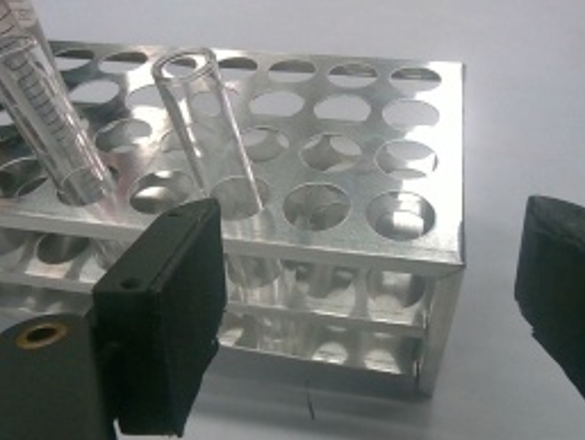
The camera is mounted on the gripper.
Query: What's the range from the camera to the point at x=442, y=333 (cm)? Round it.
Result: 14 centimeters from the camera.
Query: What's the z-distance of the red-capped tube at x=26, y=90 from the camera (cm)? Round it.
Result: 14 centimeters.
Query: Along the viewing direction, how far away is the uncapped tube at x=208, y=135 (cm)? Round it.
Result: About 13 centimeters.
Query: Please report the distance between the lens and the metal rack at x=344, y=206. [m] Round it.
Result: I'd estimate 0.14 meters.
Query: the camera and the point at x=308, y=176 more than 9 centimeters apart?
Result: yes
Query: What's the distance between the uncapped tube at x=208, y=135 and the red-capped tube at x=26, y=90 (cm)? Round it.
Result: About 6 centimeters, straight-line.
